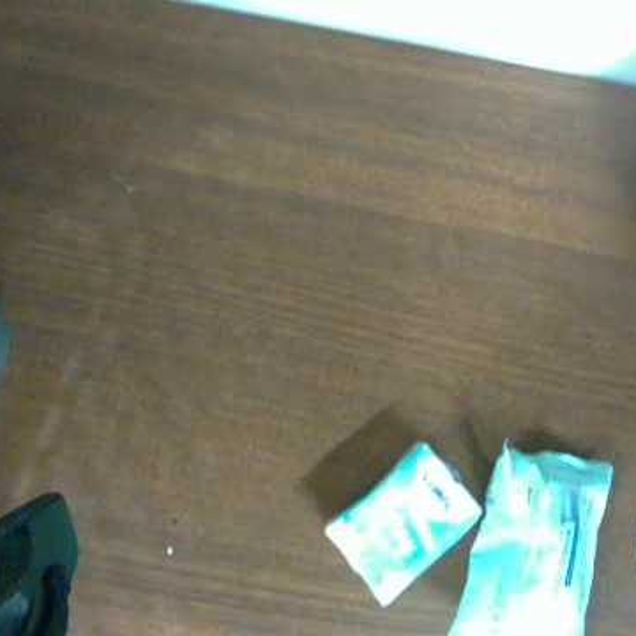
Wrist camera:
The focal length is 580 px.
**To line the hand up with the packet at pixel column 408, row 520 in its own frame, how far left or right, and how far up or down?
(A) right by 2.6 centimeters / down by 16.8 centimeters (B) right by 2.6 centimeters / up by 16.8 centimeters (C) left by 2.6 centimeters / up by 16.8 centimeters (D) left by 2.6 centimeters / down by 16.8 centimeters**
A

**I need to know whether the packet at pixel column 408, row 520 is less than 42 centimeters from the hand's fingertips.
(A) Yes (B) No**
A

